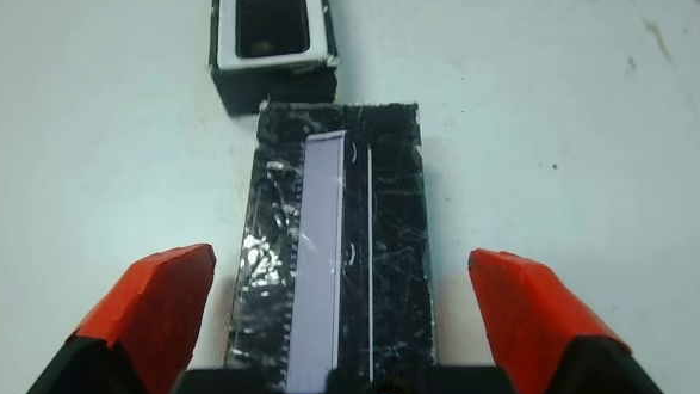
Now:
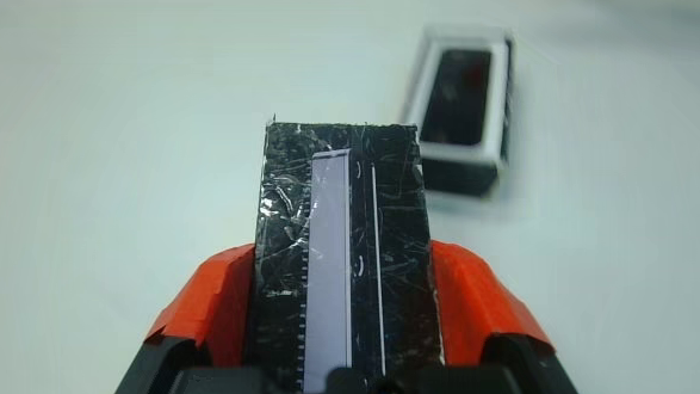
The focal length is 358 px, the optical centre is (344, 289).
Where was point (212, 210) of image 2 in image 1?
[18, 197]
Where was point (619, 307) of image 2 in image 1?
[477, 178]
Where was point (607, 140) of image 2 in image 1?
[433, 12]
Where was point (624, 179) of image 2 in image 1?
[456, 50]
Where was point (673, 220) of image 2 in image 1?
[506, 81]
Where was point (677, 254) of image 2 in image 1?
[516, 113]
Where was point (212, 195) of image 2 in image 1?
[11, 178]
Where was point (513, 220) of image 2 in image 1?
hidden
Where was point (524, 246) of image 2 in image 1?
hidden
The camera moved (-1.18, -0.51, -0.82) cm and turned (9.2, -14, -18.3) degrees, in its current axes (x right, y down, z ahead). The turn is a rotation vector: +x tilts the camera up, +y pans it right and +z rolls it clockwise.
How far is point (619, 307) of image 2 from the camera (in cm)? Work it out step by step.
In image 1: (477, 178)
Lens distortion: small
With the camera's turn undone = (477, 178) rotated by (-9.2, 14, 18.3) degrees = (606, 293)
Disparity in y = 293 - 307 = -14 px
Pixels from centre = 293 - 289 = 4 px
Depth = (focal length · move down - pixels from centre · move ahead) / disparity = (358 · (-0.51) - 4 · (-0.82)) / (-14) = (-182.58 - (-3.28)) / (-14) = -179.3 / (-14) = 12.8 cm
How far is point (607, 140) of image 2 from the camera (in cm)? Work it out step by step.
In image 1: (433, 12)
Lens distortion: small
With the camera's turn undone = (433, 12) rotated by (-9.2, 14, 18.3) degrees = (597, 122)
Disparity in y = 122 - 140 = -18 px
Pixels from centre = 122 - 289 = -167 px
Depth = (focal length · move down - pixels from centre · move ahead) / disparity = (358 · (-0.51) - (-167) · (-0.82)) / (-18) = (-182.58 - 136.94) / (-18) = -319.52 / (-18) = 17.8 cm
